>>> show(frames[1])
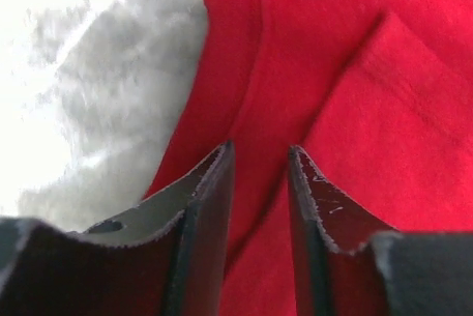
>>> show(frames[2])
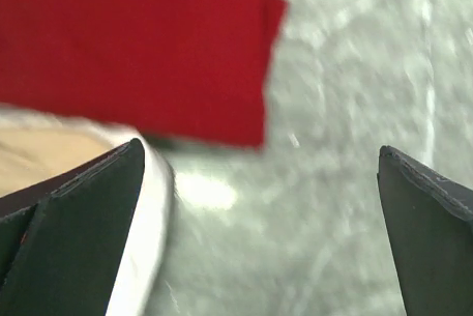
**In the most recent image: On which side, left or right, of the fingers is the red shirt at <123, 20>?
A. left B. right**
A

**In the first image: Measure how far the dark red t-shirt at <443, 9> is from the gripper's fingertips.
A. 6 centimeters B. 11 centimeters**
B

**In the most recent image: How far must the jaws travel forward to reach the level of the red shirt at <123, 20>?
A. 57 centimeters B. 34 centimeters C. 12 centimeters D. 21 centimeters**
D

